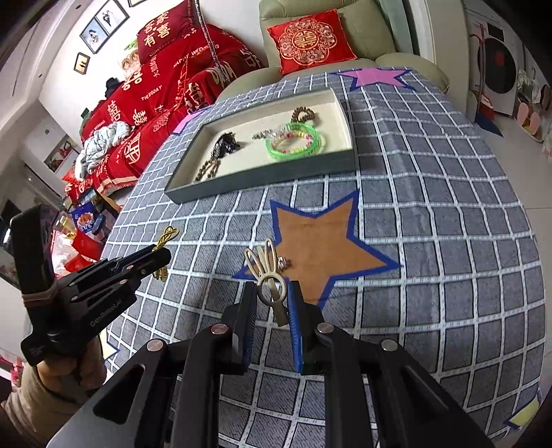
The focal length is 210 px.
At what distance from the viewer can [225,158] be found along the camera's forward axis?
34.3 centimetres

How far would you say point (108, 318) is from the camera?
110mm

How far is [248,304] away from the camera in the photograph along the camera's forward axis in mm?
97

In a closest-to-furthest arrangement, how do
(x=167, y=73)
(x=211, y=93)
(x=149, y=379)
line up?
(x=149, y=379)
(x=211, y=93)
(x=167, y=73)

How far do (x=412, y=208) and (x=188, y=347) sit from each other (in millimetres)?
222

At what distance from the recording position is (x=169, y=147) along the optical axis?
512 mm

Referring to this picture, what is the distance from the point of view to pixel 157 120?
116.8cm

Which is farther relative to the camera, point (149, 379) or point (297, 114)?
point (297, 114)

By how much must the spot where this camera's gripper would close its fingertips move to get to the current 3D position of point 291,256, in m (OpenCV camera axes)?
(0.020, -0.016, 0.080)

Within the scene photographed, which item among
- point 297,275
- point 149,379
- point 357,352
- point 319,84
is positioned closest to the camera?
point 149,379

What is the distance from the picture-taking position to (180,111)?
3.392 feet

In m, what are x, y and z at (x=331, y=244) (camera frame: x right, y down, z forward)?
(0.059, 0.008, 0.200)

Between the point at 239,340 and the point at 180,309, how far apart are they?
18.6 cm

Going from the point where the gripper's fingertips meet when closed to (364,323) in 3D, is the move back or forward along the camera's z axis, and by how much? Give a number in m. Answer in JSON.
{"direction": "forward", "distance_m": 0.023}

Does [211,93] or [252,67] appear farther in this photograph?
[252,67]

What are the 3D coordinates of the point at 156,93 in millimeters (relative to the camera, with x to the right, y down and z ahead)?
(-996, -1246, 1347)

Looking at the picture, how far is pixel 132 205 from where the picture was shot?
16.64 inches

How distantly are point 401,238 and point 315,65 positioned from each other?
3.353 feet

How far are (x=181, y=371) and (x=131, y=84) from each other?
2319 mm

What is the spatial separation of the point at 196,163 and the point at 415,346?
1.413 feet

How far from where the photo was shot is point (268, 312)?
189 mm

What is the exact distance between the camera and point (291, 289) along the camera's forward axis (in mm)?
114

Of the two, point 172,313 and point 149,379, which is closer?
point 149,379

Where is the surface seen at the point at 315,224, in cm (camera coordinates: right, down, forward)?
(4.7, -1.1, 21.8)

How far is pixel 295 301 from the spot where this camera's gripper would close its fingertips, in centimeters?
3.0

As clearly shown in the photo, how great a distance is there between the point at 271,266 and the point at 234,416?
15.3 cm

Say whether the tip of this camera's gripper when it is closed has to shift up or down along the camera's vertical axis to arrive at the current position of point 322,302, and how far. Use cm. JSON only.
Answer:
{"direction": "down", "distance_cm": 2.2}
